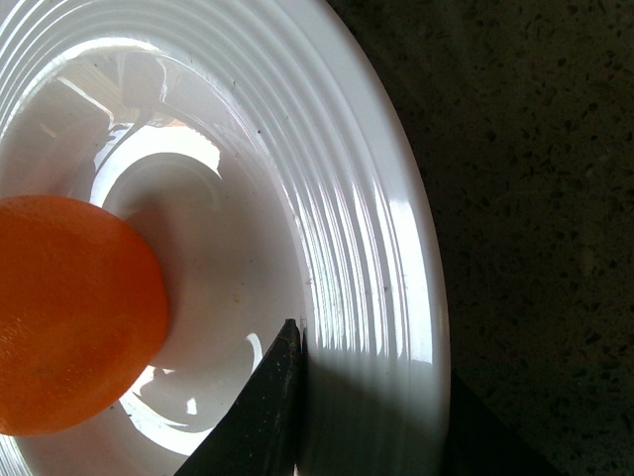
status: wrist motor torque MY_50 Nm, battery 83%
Q: What's the depth to point (583, 276)? No need to be exact.
A: approximately 9 cm
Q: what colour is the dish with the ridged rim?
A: White
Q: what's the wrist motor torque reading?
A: MY_50 Nm
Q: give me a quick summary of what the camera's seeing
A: An orange sits in a shiny white dish with a ridged rim on a dark speckled surface, with dark gripper parts at the bottom edge.
Q: Along the viewing direction, how far away is the orange at (70, 317)? No need to be exact.
A: approximately 11 cm
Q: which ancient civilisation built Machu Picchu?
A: The Inca built Machu Picchu.
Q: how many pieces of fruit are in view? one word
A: One
Q: Which has more distance from the camera: point (234, 407) or point (236, 334)?
A: point (236, 334)
